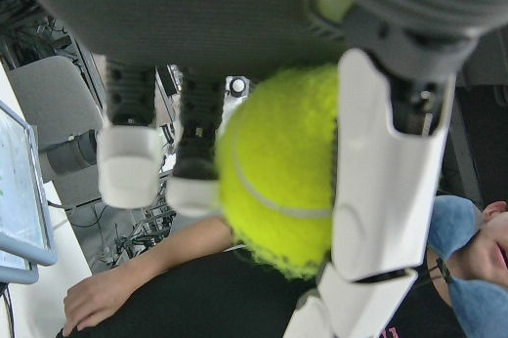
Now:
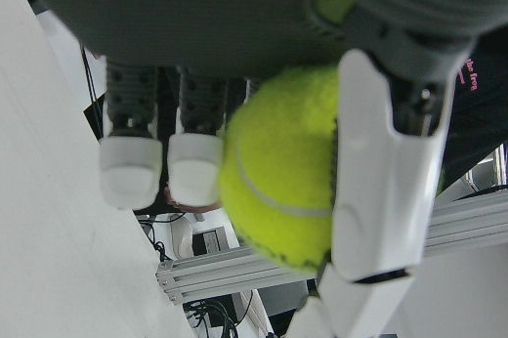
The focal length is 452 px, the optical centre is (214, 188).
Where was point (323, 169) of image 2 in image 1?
moved
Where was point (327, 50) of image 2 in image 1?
on the gripper
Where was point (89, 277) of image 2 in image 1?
out of view
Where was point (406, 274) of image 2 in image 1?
on the gripper
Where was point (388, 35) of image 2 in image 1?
on the gripper
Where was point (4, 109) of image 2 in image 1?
out of view
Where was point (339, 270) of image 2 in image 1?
on the gripper
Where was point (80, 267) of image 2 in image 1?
out of view
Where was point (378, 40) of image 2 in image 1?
on the gripper
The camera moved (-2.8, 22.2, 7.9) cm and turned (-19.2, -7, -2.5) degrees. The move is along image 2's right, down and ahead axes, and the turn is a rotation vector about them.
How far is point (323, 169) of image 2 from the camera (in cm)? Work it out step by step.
In image 1: it moved, so can't triangulate
Depth ≈ 10.1 cm
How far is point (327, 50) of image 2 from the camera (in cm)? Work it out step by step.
In image 1: it moves with the camera, so can't triangulate
Depth ≈ 9.7 cm
